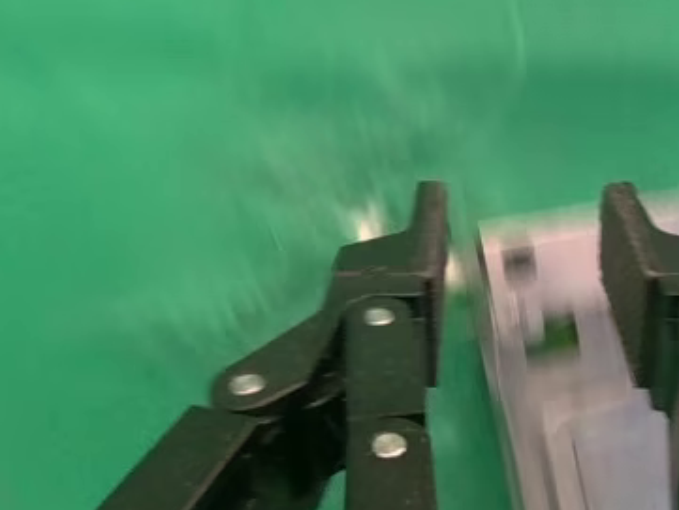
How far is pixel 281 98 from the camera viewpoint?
198mm

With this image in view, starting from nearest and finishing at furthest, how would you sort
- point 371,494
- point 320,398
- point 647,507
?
point 371,494 → point 320,398 → point 647,507

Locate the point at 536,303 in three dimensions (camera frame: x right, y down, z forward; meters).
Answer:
(0.045, 0.011, 0.183)

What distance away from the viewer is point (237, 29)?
20.1 cm

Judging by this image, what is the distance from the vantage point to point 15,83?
198 mm

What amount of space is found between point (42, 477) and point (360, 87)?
108 mm

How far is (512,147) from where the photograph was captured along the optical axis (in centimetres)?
19.7

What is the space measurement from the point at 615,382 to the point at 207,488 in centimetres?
12.2

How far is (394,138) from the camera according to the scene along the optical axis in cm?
19.7

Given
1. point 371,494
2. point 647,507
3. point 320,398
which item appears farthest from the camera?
point 647,507

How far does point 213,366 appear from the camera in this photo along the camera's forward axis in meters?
0.19

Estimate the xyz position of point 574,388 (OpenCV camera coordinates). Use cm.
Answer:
(5.3, 3.0, 18.0)

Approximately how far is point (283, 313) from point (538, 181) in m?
0.07

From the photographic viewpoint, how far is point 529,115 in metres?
0.20

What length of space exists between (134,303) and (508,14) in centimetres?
11.3

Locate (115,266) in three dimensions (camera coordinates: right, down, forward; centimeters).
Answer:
(-4.8, 0.2, 19.1)

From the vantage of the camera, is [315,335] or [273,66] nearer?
[315,335]

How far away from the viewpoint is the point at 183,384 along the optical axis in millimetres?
187

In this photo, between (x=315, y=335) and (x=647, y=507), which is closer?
(x=315, y=335)

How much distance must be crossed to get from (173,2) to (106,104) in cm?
2.9

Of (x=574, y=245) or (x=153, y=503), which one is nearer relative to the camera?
(x=153, y=503)

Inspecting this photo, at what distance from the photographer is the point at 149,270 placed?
19.1cm
